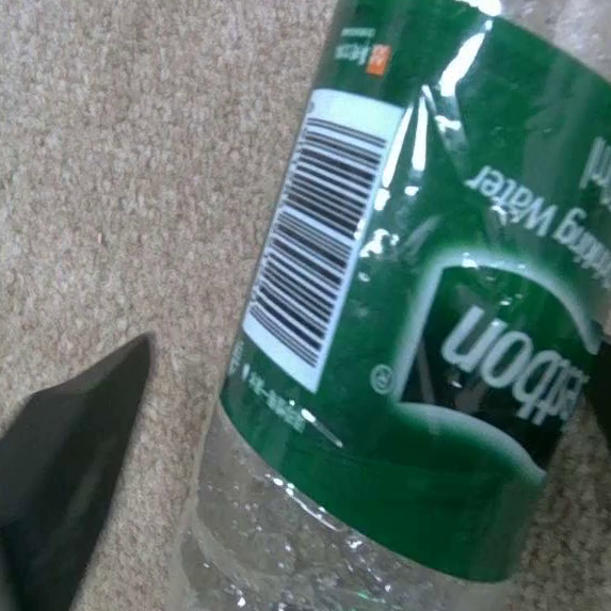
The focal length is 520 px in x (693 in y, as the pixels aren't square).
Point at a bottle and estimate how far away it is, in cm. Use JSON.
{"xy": [502, 99], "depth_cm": 6.6}
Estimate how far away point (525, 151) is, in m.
0.066
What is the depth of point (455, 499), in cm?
7.1
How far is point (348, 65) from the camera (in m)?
0.076
